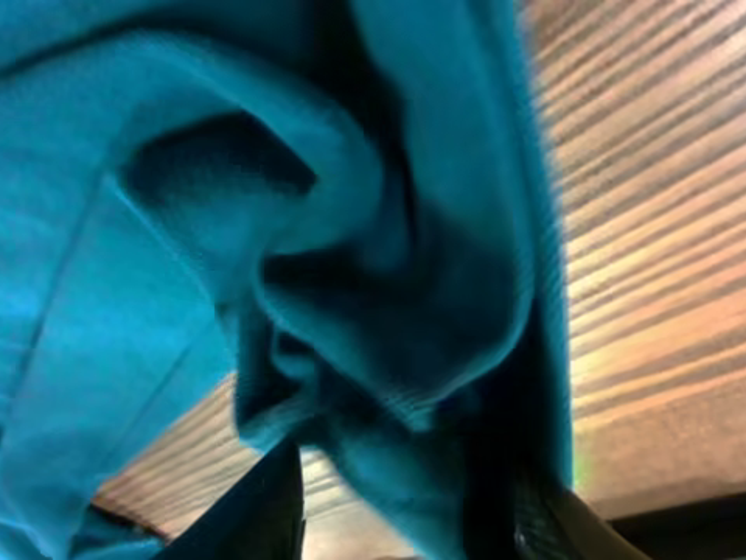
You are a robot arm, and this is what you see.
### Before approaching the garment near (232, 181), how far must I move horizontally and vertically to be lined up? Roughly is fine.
50 millimetres left, 37 millimetres up

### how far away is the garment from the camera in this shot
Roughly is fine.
Approximately 141 millimetres

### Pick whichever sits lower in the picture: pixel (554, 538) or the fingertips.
Pixel (554, 538)

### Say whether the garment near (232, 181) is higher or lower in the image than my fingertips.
Higher

